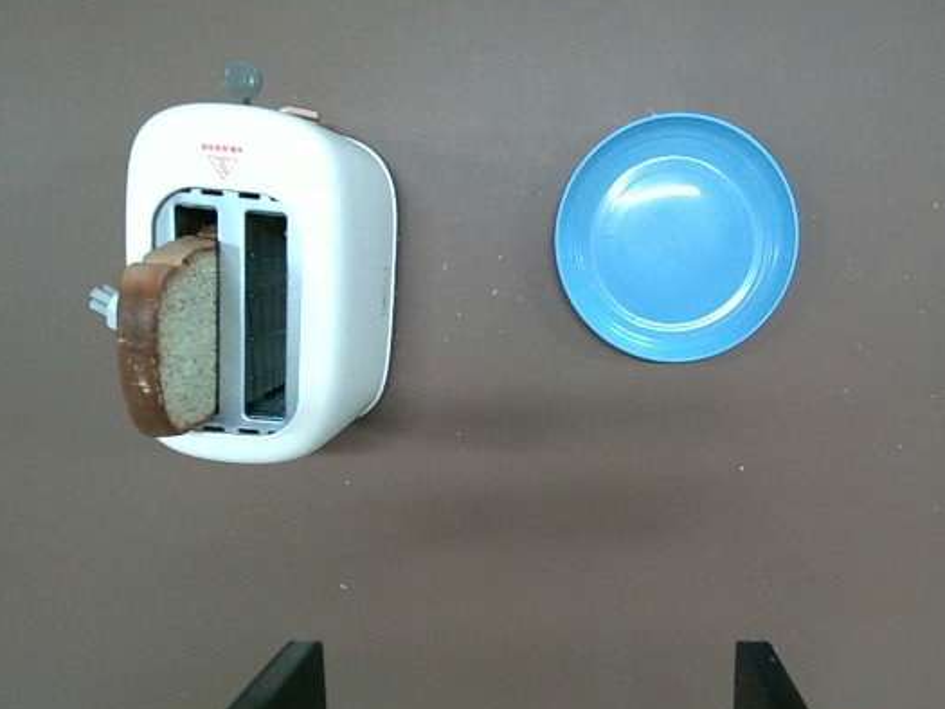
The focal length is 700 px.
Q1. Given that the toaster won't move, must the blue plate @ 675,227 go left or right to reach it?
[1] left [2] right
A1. 1

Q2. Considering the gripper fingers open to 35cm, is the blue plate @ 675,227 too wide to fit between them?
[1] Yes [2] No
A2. 2

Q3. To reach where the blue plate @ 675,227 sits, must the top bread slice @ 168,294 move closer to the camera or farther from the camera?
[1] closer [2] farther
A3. 2

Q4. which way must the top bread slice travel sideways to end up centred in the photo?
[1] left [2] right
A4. 2

